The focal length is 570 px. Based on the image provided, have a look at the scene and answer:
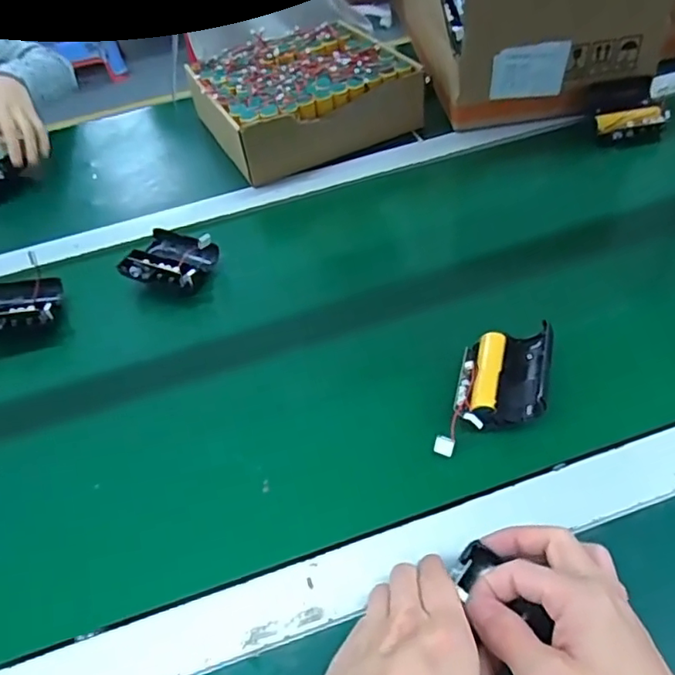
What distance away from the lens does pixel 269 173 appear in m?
0.669

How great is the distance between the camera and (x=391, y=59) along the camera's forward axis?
0.704m

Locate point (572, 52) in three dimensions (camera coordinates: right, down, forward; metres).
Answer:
(0.268, -0.325, 0.646)

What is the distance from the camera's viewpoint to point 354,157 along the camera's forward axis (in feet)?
2.313

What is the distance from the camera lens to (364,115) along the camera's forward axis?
26.82 inches

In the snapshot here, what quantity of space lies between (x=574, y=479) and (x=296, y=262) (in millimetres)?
543

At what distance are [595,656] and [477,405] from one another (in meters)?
0.186

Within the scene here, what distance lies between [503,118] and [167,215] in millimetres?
415

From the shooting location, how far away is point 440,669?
0.825 ft

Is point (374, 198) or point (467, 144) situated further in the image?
point (374, 198)

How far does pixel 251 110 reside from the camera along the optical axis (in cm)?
64.2

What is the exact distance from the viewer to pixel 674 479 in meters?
0.373

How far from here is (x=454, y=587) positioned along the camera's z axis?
0.305 metres

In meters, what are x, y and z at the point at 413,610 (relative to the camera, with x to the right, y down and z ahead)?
(0.038, 0.138, 0.286)

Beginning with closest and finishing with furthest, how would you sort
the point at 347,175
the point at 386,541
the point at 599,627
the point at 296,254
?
the point at 599,627
the point at 386,541
the point at 347,175
the point at 296,254

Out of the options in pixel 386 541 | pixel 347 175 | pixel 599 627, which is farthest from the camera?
pixel 347 175

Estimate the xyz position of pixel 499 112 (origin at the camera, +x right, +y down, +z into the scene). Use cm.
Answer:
(19.6, -27.3, 68.8)

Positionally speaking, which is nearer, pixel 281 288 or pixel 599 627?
pixel 599 627

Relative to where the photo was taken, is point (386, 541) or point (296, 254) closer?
point (386, 541)

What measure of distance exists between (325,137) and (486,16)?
0.710 feet

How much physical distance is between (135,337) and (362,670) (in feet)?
1.657

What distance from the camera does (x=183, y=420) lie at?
0.849m

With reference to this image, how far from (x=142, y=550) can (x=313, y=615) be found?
22.33 inches
